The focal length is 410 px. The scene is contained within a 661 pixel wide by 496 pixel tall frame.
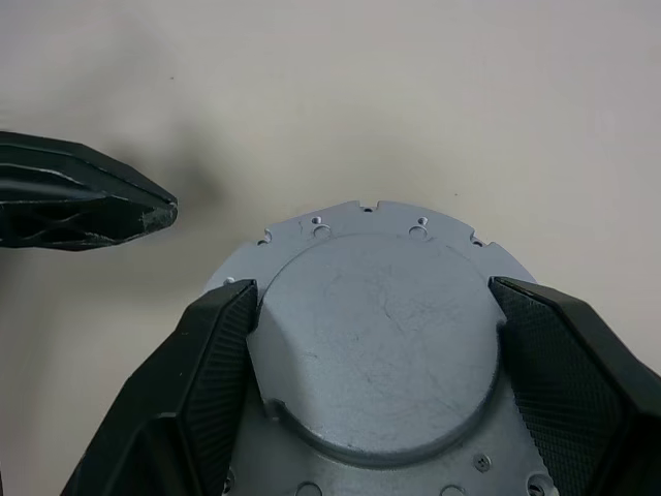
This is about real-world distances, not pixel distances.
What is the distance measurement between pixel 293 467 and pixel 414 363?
3.2cm

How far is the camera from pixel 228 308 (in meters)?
0.078

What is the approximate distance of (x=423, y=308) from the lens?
0.305 feet

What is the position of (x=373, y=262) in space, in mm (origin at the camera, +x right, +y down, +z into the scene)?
(10, 4, 100)

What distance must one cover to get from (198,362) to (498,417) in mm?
60

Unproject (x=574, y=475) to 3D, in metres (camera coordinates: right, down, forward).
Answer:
(0.040, 0.037, 0.066)

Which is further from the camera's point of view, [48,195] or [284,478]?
[48,195]

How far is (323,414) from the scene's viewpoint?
0.258 feet

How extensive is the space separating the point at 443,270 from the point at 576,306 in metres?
0.031

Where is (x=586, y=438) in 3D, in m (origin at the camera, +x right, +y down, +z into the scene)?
(0.040, 0.030, 0.063)

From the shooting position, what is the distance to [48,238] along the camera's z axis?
11.9cm

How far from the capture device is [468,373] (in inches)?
3.30

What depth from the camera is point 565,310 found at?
7.4cm

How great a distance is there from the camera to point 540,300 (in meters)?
0.079

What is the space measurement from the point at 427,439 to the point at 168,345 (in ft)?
0.164

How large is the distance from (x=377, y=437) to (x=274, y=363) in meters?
0.025

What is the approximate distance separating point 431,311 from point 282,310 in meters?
0.034

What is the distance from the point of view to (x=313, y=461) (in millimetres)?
77

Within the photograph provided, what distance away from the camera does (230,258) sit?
0.107 metres

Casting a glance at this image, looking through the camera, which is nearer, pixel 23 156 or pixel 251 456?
pixel 251 456
